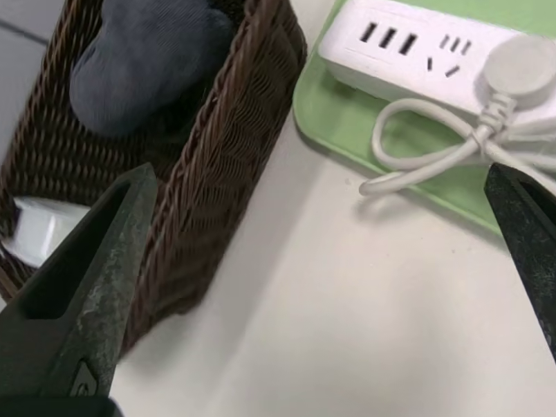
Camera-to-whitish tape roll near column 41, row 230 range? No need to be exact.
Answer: The distance between the lens and the whitish tape roll near column 41, row 230 is 0.34 m.
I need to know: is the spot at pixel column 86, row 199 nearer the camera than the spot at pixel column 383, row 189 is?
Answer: No.
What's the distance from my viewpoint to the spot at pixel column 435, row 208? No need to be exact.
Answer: The spot at pixel column 435, row 208 appears at a camera distance of 0.26 m.
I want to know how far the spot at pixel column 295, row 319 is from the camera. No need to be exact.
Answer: Judging by eye, the spot at pixel column 295, row 319 is 0.31 m from the camera.
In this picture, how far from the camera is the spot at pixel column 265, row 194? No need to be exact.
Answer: From the viewpoint of this photo, the spot at pixel column 265, row 194 is 0.34 m away.
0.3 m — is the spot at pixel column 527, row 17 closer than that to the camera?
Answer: Yes.
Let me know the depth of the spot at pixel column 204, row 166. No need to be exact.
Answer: From where the picture was taken, the spot at pixel column 204, row 166 is about 0.24 m away.
